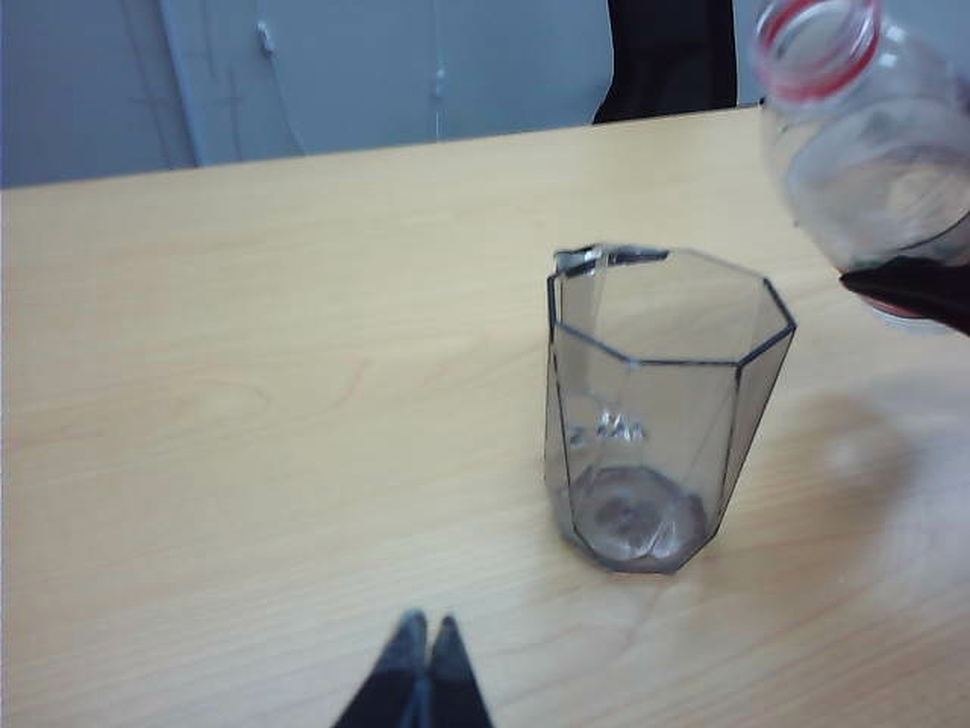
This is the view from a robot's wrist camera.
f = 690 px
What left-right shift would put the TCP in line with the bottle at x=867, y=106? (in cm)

right by 11.5

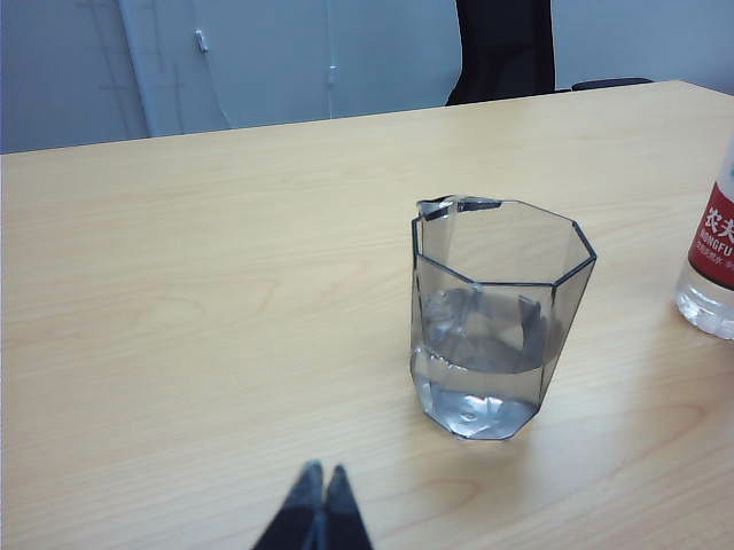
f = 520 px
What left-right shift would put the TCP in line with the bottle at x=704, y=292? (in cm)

right by 21.3

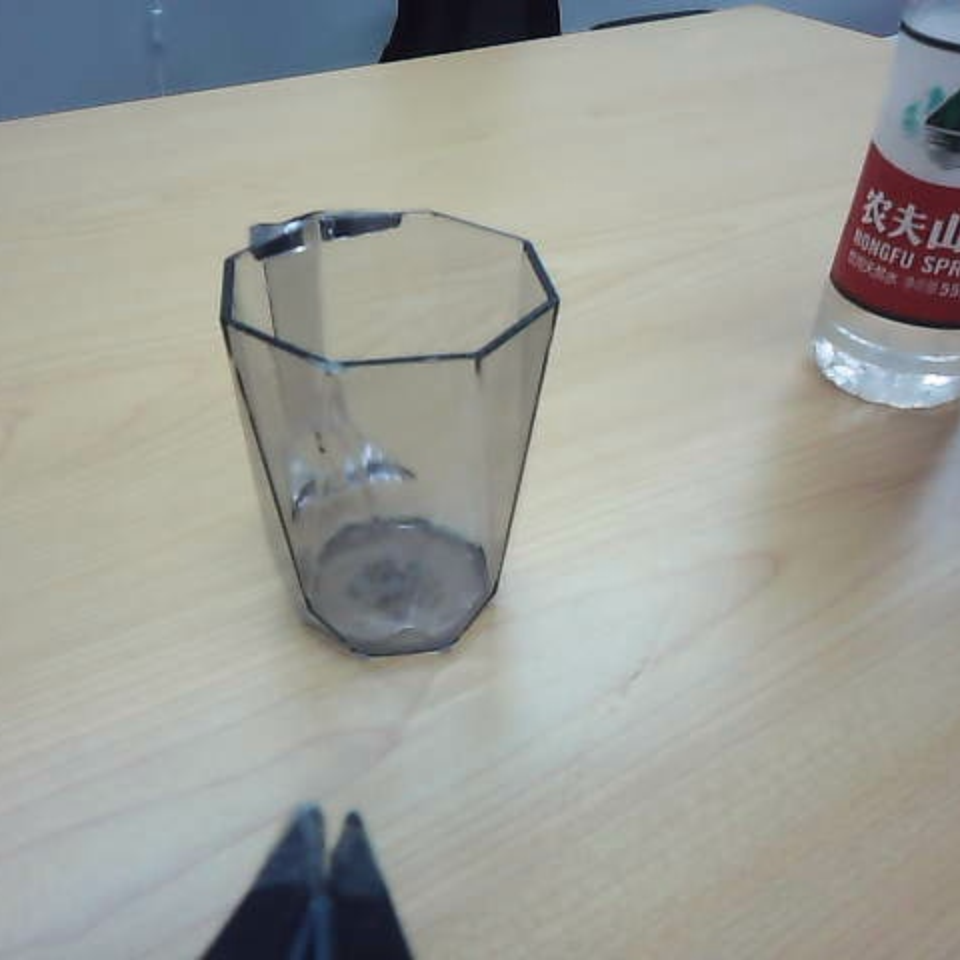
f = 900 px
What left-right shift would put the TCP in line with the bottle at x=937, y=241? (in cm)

right by 18.3

